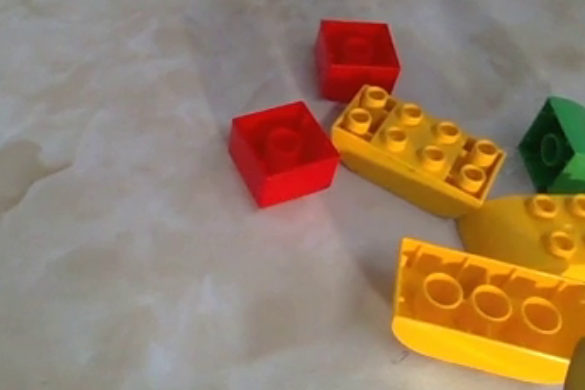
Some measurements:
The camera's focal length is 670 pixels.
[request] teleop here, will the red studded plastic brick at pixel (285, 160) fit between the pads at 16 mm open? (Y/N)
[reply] N
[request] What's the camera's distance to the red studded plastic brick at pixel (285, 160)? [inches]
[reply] About 9.9 in.
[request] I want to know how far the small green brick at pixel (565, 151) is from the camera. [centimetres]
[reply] It's about 26.1 cm away.
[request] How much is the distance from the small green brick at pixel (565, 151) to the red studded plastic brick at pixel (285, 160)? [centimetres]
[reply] Straight line: 11.1 cm.
